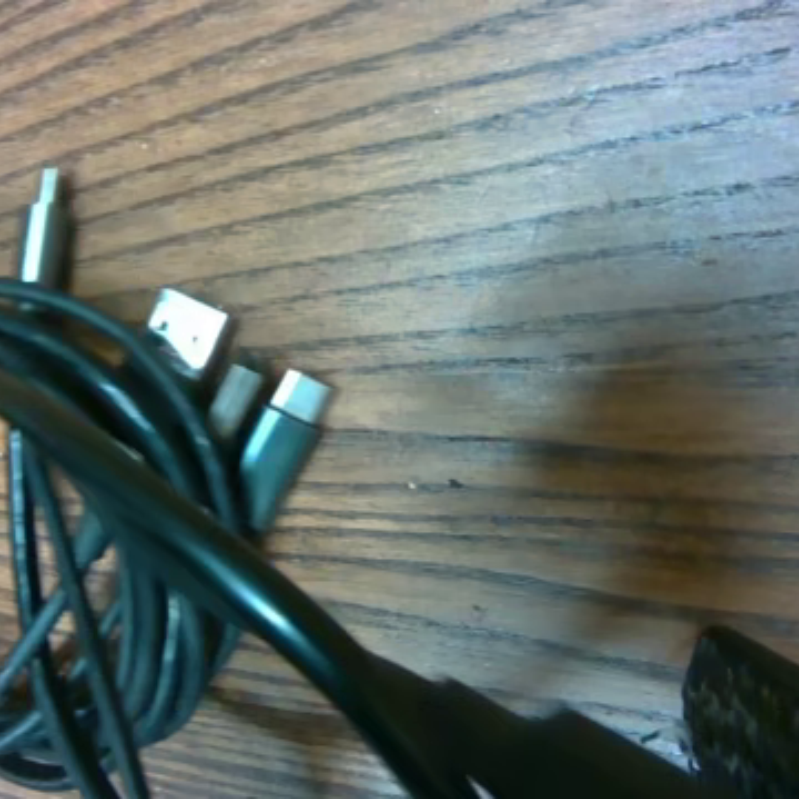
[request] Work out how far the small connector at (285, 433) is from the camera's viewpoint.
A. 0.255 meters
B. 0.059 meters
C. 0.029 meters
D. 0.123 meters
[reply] D.
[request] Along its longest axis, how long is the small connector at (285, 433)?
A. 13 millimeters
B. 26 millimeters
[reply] B.
